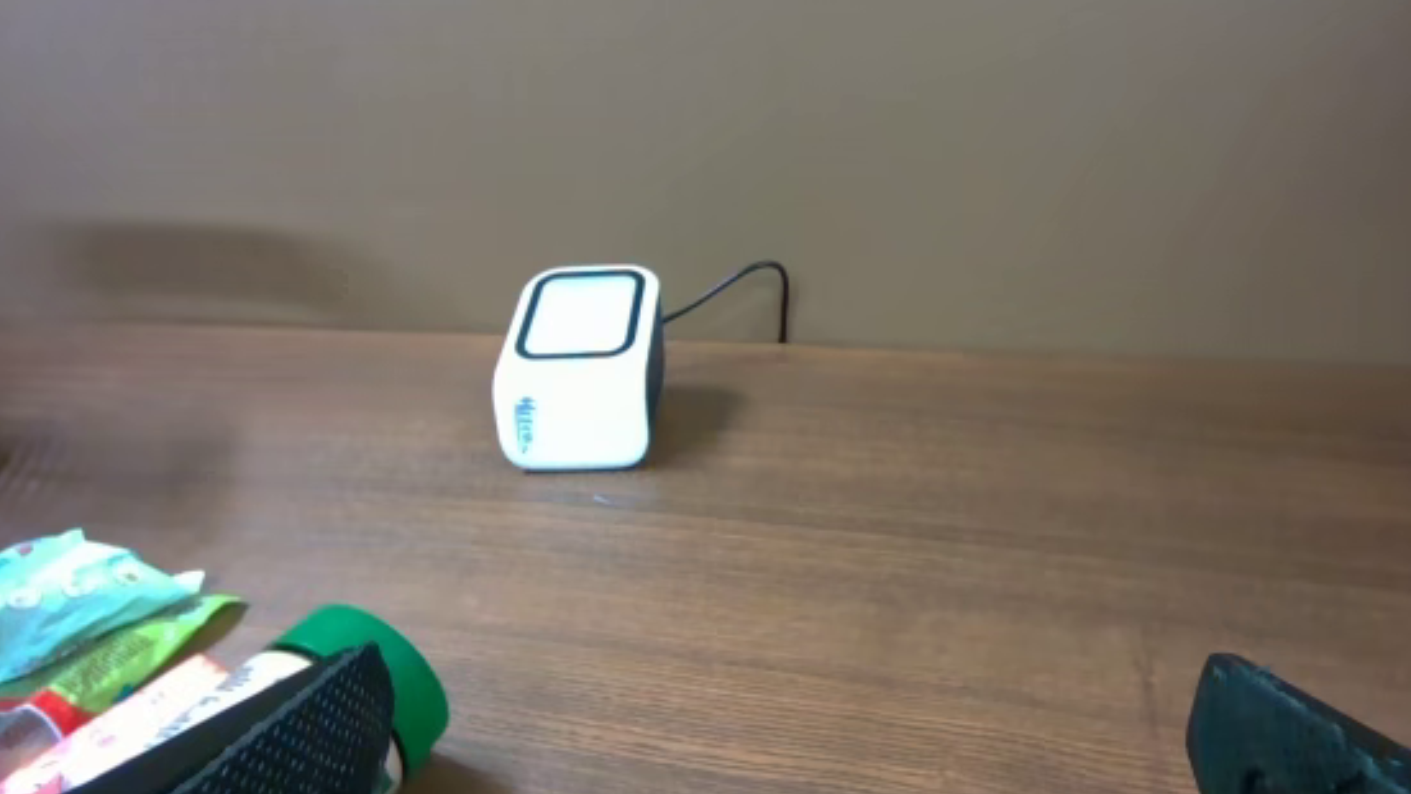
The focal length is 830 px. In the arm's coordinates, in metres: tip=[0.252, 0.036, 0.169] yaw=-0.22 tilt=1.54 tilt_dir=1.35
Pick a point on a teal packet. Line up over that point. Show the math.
Teal packet: pixel (67, 585)
Spot straight below the gripper: below the image
Error right in the image: about -0.316 m
Error up in the image: about 0.205 m
Image right, in the arm's axes = (cos(yaw), sin(yaw)) = (cos(-0.22), sin(-0.22)) = (0.976, -0.218)
Image up, in the arm's axes = (-sin(yaw), cos(yaw)) = (0.218, 0.976)
Move = error right * image right + error up * image up = -0.316 * (0.976, -0.218) + 0.205 * (0.218, 0.976) = (-0.264, 0.269) m
Target = tip + move = (0.252, 0.036) + (-0.264, 0.269) = (-0.012, 0.305) m
Distance to move = sqrt((-0.264)^2 + 0.269^2) = 0.377 m
Lined up already (within 0.02 m)? 0.377 >= 0.02, so no
